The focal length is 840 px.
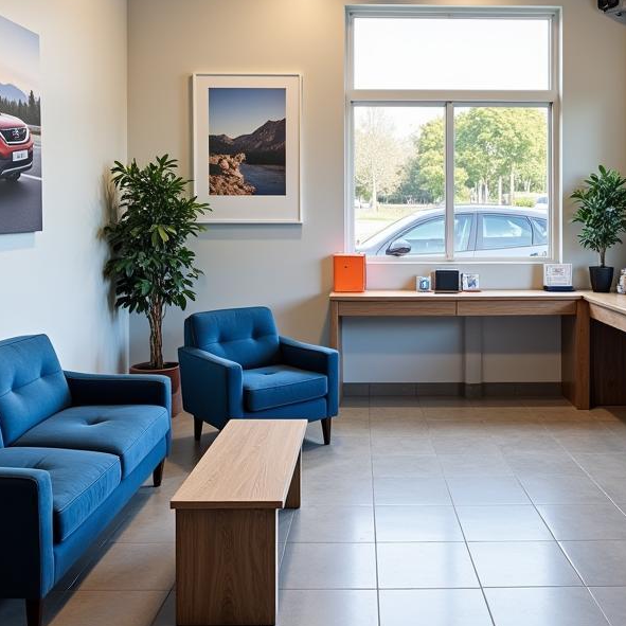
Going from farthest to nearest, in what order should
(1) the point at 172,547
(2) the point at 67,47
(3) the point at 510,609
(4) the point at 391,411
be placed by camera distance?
1. (4) the point at 391,411
2. (2) the point at 67,47
3. (1) the point at 172,547
4. (3) the point at 510,609

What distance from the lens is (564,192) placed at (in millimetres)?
6758

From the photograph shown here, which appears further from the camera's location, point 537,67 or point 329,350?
point 537,67

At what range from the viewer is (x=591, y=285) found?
6708 mm

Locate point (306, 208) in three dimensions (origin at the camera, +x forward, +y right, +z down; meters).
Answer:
(6.83, -0.05, -0.86)

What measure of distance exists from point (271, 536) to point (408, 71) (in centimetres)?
476

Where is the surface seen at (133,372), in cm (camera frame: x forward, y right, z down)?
(639, -130, 42)

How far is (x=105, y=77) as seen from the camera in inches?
245

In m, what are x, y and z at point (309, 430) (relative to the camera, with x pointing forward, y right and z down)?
(5.96, -0.01, 0.81)

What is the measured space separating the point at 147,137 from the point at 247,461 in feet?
12.9

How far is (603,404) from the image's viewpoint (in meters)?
6.58

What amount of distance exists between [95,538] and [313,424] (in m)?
2.50

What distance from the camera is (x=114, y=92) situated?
6.47 meters

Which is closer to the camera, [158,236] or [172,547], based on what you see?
[172,547]

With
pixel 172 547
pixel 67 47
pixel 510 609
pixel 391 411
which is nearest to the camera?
pixel 510 609

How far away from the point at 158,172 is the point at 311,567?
3462mm

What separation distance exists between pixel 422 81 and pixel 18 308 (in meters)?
3.80

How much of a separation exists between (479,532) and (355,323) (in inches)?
125

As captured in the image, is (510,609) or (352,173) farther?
(352,173)

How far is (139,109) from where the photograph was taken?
6.81 meters

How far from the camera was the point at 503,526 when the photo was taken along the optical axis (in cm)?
406

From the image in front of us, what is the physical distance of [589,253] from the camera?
6.79 meters

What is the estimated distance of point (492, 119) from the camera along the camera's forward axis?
6903 mm
